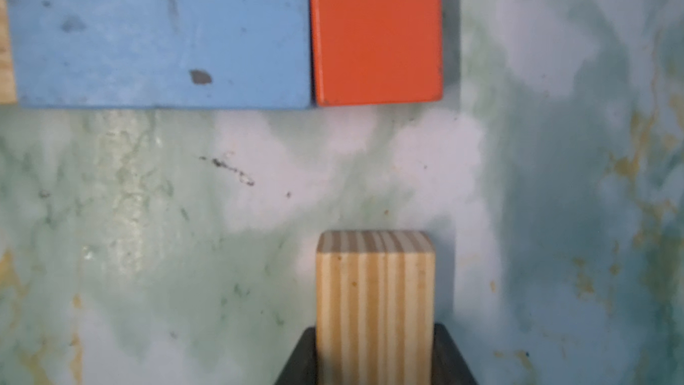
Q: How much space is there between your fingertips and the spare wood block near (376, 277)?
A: 2.8 centimeters away.
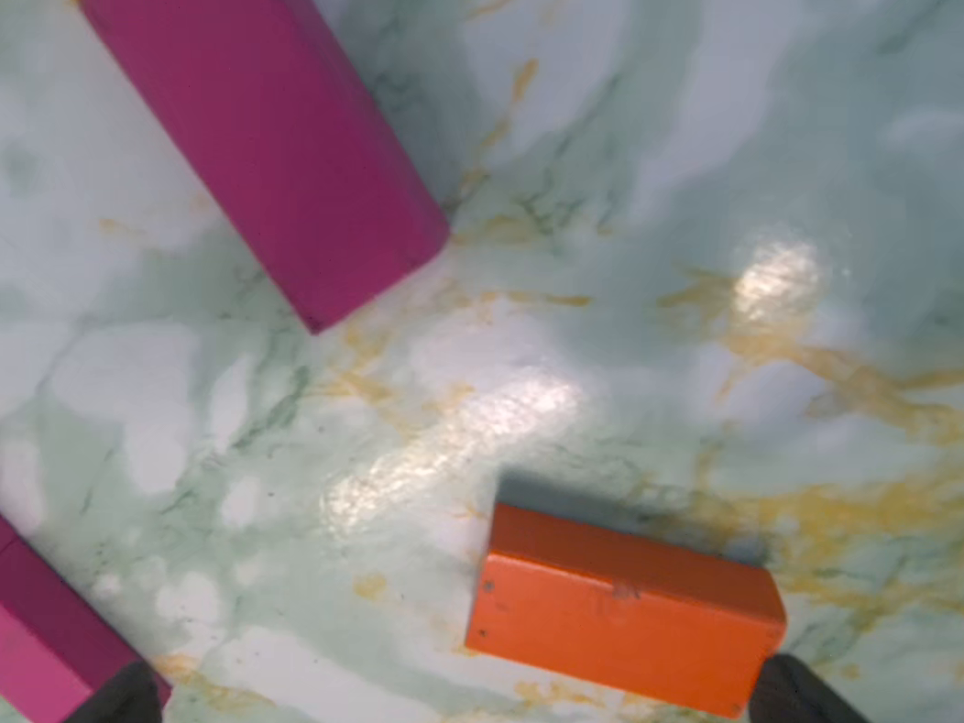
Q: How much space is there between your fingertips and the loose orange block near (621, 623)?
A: 4.7 centimeters away.
